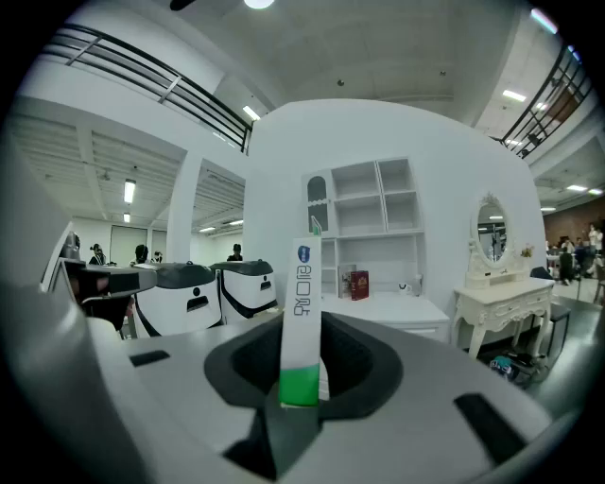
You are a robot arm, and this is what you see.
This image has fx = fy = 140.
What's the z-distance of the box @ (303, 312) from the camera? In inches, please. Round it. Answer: ~4 in.
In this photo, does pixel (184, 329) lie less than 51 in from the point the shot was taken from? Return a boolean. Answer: True
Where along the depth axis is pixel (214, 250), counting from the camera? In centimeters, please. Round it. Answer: ~593 cm.
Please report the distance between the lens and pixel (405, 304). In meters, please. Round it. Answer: ~0.81 m.
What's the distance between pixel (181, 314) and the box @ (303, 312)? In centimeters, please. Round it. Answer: ~92 cm.
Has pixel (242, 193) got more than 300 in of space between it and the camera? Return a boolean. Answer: False
